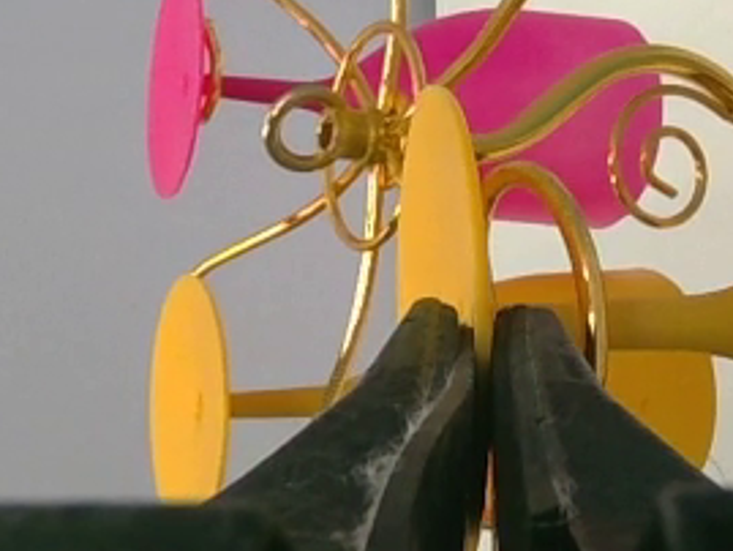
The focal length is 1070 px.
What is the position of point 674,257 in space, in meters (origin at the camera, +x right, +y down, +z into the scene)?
(0.188, -0.011, 0.638)

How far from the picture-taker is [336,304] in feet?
3.041

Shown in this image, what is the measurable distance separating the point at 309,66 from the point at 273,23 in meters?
0.048

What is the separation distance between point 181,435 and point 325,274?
0.614 meters

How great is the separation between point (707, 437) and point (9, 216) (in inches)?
24.10

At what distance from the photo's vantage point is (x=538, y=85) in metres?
0.365

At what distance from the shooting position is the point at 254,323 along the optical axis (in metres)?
0.895

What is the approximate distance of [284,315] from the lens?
90.7cm

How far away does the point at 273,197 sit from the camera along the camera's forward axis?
913 mm

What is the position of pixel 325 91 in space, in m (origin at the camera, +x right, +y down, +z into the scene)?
(-0.009, -0.044, 0.257)

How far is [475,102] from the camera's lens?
0.361 m

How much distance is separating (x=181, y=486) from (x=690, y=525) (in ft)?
0.938

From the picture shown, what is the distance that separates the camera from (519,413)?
101 millimetres

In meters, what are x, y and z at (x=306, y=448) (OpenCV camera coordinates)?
(-0.005, 0.014, 0.093)

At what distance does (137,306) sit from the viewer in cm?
85.7

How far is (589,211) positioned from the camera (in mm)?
392

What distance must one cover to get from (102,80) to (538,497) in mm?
831
